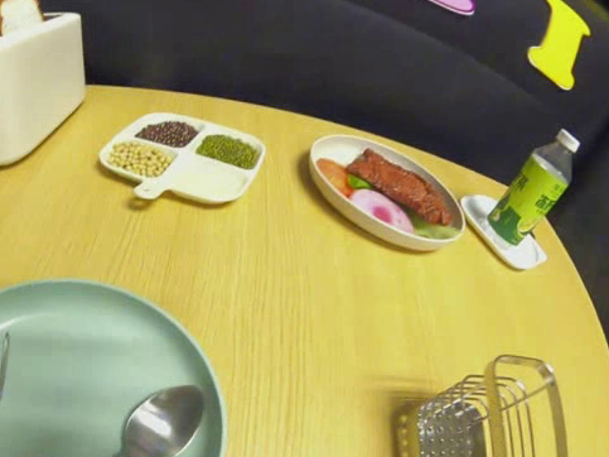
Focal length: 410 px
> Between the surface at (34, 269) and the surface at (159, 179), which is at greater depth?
the surface at (159, 179)
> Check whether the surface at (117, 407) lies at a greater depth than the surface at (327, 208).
no
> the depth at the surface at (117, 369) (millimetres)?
221 mm
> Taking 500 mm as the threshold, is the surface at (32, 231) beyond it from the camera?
no
